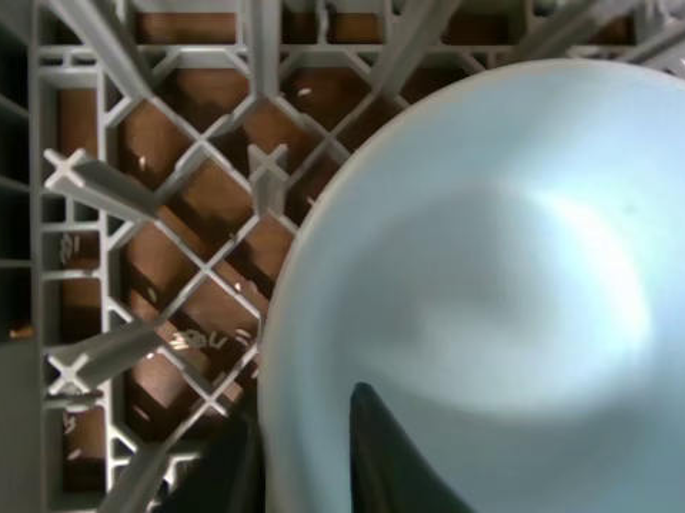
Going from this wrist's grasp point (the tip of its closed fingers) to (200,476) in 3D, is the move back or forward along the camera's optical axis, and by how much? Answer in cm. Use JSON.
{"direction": "back", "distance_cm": 3.5}

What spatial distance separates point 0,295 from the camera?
163 mm

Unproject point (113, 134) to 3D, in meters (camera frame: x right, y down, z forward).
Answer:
(-0.101, -0.054, 0.196)

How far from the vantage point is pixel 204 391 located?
18.4 centimetres

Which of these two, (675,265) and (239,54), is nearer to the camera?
(675,265)

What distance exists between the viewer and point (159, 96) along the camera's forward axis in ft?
0.665

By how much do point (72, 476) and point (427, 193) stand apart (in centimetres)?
19.2

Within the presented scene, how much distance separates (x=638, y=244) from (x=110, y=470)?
0.204 metres

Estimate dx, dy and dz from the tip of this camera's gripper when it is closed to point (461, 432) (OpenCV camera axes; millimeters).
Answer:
(38, 12, 30)

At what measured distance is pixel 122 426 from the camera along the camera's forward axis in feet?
0.615

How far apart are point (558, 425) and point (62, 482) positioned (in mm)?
196

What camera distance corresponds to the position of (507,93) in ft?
0.309

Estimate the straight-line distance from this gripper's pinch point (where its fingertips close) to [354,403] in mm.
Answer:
15

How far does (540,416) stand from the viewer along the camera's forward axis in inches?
5.05

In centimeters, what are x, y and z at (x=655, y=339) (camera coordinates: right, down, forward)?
(8.2, 2.2, 12.8)

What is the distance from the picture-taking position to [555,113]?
0.334ft

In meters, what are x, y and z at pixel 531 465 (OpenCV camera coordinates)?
(0.049, 0.055, 0.125)

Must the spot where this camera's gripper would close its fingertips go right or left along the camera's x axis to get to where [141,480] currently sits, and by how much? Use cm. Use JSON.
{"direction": "left", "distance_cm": 6.5}

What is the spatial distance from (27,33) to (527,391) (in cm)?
22.9

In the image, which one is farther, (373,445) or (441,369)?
(441,369)

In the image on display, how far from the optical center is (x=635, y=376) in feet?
0.422

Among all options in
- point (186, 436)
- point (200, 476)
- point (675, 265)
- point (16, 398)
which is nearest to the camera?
point (200, 476)

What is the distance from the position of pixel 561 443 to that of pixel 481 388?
26mm

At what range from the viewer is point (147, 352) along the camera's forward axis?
0.564 ft

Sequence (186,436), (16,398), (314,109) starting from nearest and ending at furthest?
(16,398), (186,436), (314,109)

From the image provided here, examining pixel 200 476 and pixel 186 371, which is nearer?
pixel 200 476

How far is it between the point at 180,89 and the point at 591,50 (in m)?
0.194
